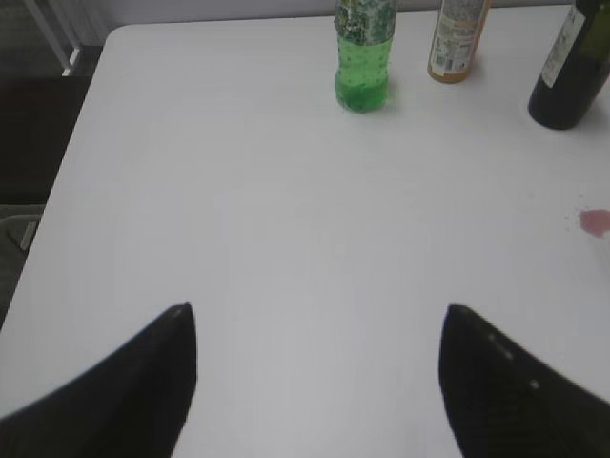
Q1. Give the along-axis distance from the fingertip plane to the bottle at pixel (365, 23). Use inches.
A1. 16.1 inches

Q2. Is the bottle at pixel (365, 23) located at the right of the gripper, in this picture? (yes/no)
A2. Yes

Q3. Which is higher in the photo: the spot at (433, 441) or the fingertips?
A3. The fingertips

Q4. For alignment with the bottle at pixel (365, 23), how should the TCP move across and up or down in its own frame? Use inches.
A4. Right by 2.1 inches / up by 3.5 inches

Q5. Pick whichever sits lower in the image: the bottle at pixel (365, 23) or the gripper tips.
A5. The gripper tips

